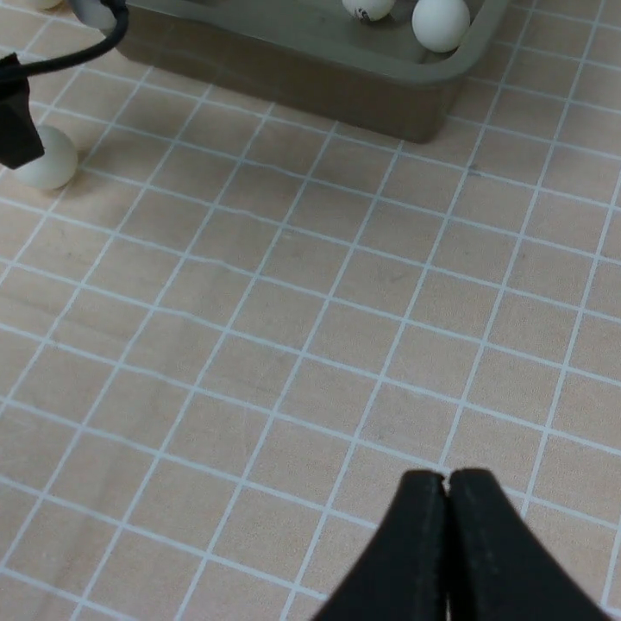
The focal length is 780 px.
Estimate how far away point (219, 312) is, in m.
0.46
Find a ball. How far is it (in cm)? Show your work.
Pixel: (48, 171)
Opposite edges: (35, 188), (65, 133)
Span in the image = sqrt((65 - 35)**2 + (188 - 133)**2) = 63 px
Real span ~ 3.8 cm
Depth = focal length * real span / span in the image = 780 * 3.8 / 63 = 47.0 cm
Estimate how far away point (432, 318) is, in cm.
45.3
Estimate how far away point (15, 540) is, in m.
0.40
